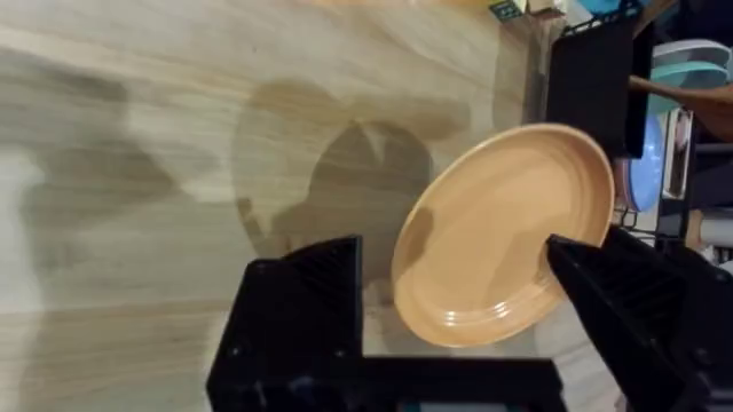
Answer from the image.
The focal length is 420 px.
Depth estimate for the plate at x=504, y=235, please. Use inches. ~11.8 inches
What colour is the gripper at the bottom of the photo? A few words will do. Black
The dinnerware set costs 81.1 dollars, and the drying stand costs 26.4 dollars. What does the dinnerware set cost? The dinnerware set costs 81.1 dollars.
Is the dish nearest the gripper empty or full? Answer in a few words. It is empty
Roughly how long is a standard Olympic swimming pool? A standard Olympic swimming pool is 50 metres long.
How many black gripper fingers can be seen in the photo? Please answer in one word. Two
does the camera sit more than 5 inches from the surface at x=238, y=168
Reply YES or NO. YES
